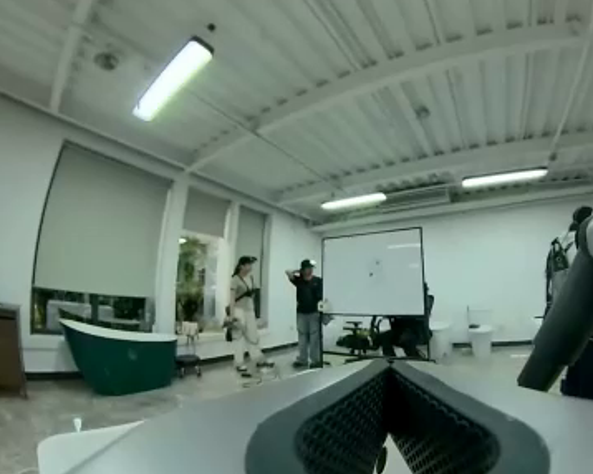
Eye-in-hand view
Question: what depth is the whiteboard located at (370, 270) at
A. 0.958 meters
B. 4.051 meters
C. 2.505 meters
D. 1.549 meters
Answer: C

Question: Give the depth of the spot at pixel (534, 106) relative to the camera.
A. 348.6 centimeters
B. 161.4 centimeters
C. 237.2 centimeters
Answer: B

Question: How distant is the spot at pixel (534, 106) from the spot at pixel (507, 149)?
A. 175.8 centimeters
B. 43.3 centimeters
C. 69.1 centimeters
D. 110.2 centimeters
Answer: C

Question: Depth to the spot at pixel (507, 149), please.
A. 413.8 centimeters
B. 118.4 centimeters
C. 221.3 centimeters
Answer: C

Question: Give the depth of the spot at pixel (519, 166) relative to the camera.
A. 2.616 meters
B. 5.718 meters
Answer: A

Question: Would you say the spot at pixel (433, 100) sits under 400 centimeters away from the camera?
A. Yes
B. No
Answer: A

